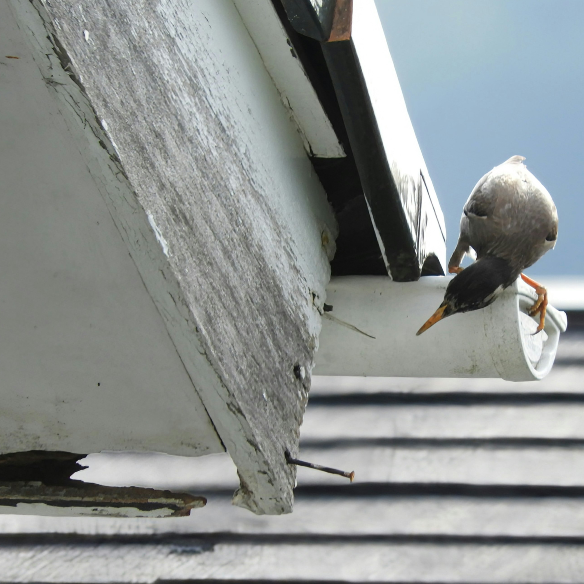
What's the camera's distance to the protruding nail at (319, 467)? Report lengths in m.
It's about 1.148 m away.
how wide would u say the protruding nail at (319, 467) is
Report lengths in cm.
I'd say 0.6 cm.
